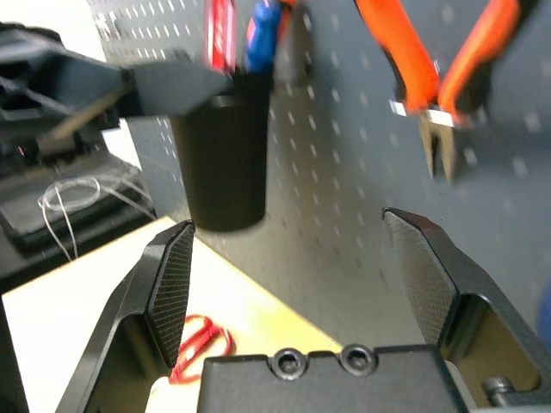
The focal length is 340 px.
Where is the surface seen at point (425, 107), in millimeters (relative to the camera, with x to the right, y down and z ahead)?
(72, -46, 156)

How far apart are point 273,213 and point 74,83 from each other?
0.24m

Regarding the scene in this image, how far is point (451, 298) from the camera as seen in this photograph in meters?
0.08

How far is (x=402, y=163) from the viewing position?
0.21m

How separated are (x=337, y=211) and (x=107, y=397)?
0.23 meters

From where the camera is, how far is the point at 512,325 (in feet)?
0.22

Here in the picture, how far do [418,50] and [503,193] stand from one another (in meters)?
0.08

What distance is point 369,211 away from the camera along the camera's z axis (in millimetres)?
248

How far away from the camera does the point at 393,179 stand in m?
0.22

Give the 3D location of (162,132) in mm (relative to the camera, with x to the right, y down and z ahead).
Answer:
(-169, -116, 526)

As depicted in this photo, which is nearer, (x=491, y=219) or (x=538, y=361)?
(x=538, y=361)

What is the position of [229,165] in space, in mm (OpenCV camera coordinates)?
(-27, -27, 223)

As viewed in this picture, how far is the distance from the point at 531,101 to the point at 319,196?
170 mm

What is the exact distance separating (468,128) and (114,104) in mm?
184

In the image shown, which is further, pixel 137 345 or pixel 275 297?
pixel 275 297

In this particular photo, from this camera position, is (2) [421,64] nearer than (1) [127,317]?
No

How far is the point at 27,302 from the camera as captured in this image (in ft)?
1.66

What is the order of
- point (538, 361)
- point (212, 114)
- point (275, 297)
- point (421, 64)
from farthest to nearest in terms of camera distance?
point (275, 297) → point (212, 114) → point (421, 64) → point (538, 361)

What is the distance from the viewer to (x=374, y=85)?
0.686 feet

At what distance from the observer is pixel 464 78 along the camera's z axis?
127 millimetres

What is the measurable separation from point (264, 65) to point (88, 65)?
0.317ft

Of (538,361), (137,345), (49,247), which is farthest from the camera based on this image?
(49,247)

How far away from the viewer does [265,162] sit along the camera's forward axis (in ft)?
0.80
